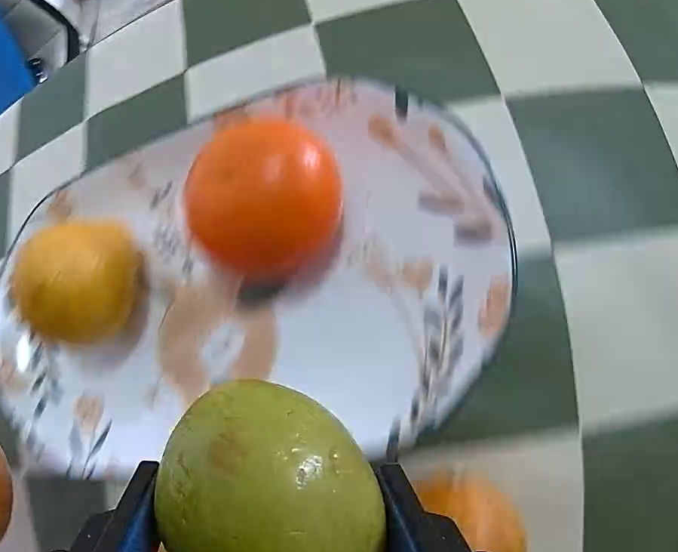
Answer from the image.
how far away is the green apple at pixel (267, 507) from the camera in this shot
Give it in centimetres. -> 7.9 centimetres
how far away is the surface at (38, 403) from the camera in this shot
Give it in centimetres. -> 21.7 centimetres
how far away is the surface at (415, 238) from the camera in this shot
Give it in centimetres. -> 19.3 centimetres
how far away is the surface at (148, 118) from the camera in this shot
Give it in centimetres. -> 25.4 centimetres
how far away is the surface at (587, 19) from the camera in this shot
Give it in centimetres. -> 19.9 centimetres
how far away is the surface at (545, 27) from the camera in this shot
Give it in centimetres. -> 20.4 centimetres
